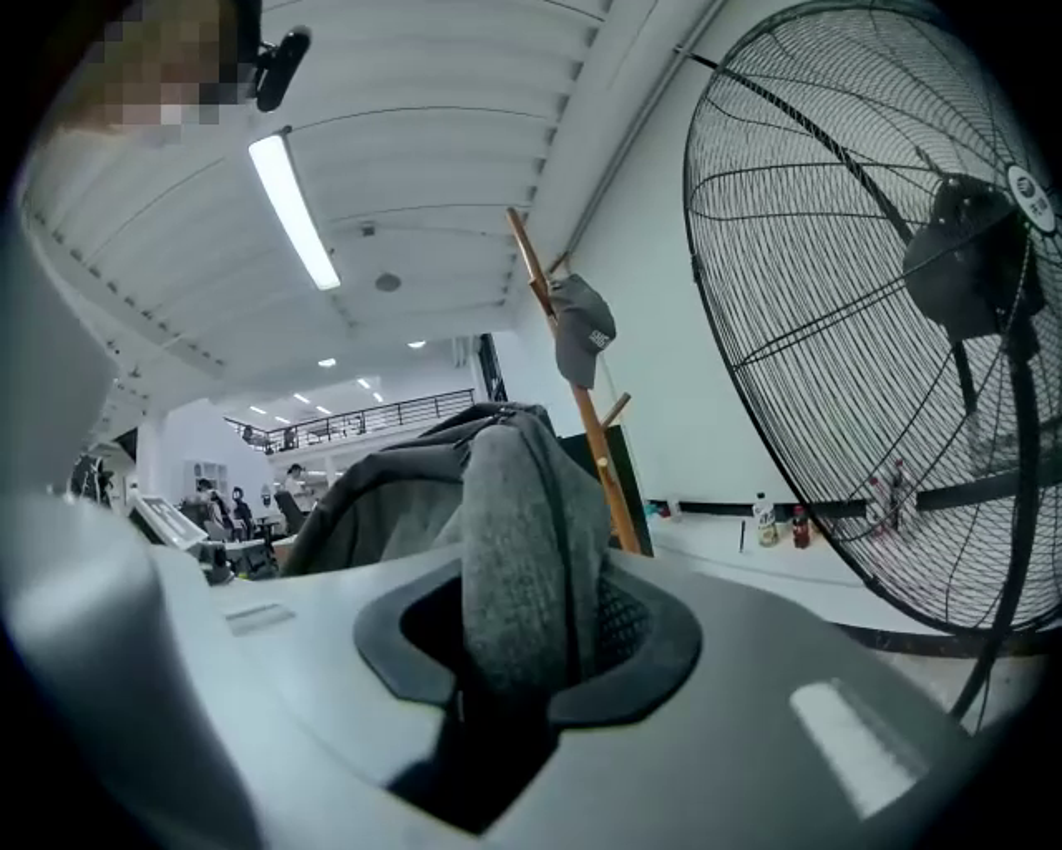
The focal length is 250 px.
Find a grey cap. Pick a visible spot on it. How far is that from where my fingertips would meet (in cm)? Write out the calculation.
Where the fingertips would meet: at (519, 538), depth ≈ 10.7 cm
Grey cap: at (581, 327), depth ≈ 48.2 cm
Ahead = object depth − fingertip depth = 48.2 − 10.7 = 37.5 cm
Right of the fingertips ≈ 10.1 cm
Down from the fingertips ≈ -24.0 cm
Straight-line distance = √(ahead² + right² + down²) = √(37.5² + 10.1² + (-24.0)²) = 45.7 cm
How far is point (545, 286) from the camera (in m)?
0.529
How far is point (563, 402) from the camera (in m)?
2.099
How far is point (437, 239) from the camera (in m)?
1.731
